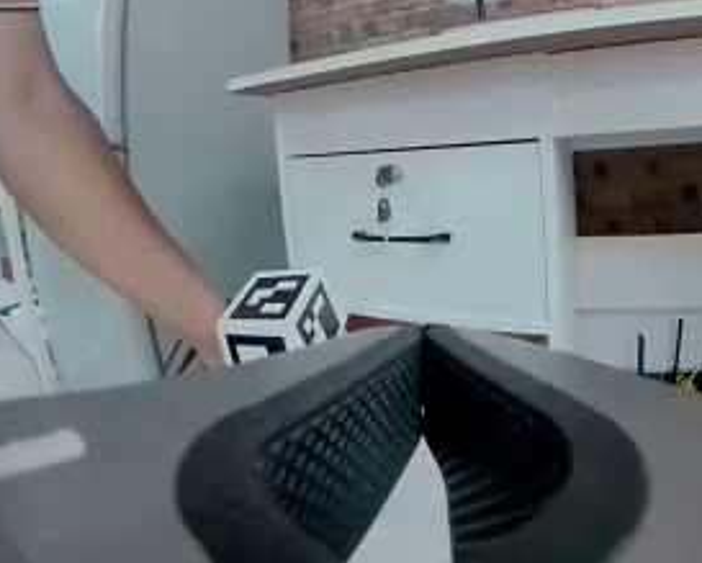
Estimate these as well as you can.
Operator: If I'm looking through this camera, how far away is the desk seen at [636, 52] in cm?
Robot: 23.1 cm
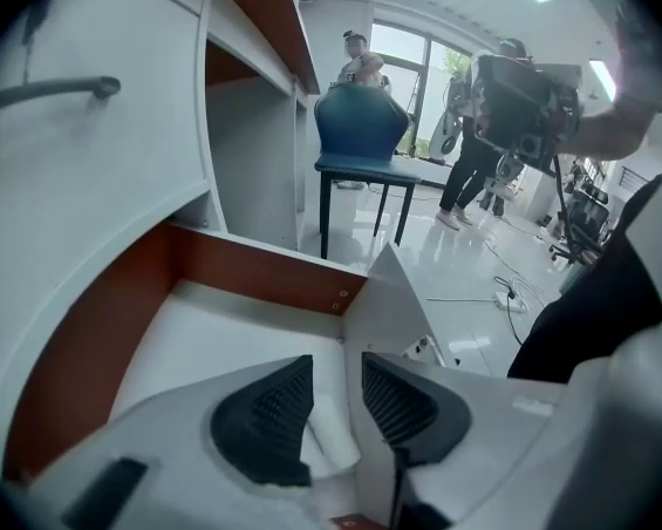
Operator: If I'm looking through this camera, how far away is the chair seen at [355, 124] in cm?
Robot: 75.4 cm
